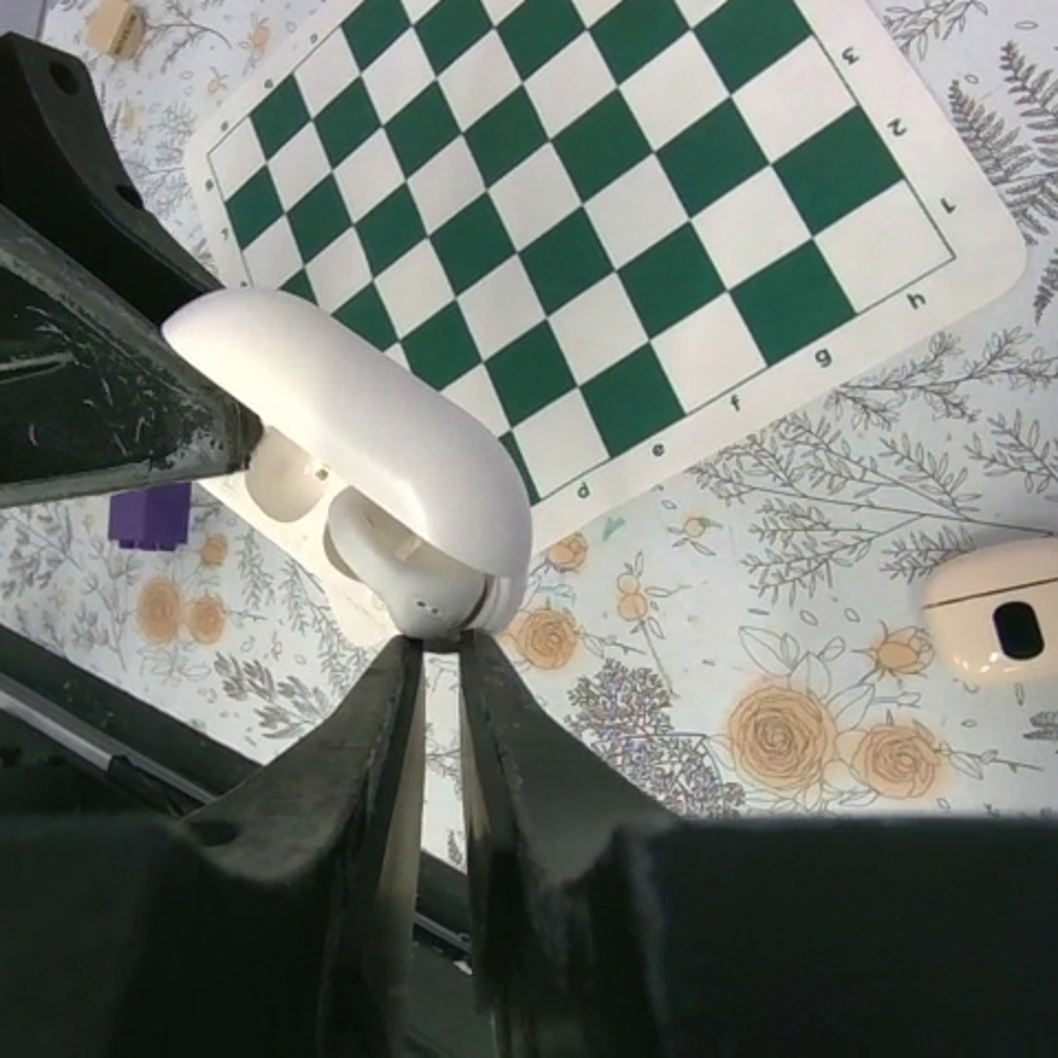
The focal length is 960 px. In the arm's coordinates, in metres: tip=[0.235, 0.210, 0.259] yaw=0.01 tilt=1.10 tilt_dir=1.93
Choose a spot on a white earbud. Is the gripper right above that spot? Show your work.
White earbud: at (439, 596)
Going straight down, the gripper lands at: (822, 652)
Error right in the image ≈ 0.006 m, ignoring height (the point only appears left of the landing spot because of the viewpoint)
Error up in the image ≈ 0.009 m
Image right, in the arm's axes = (cos(yaw), sin(yaw)) = (cos(0.01), sin(0.01)) = (1.000, 0.010)
Image up, in the arm's axes = (-sin(yaw), cos(yaw)) = (-0.010, 1.000)
Move = error right × image right + error up × image up = 0.006 × (1.000, 0.010) + 0.009 × (-0.010, 1.000) = (0.006, 0.009) m
New position = tip + move = (0.235, 0.210) + (0.006, 0.009) = (0.241, 0.219) m
Distance to move = √(0.006² + 0.009²) = 0.011 m
Lined up (within 0.02 m)? 0.011 < 0.02, so yes
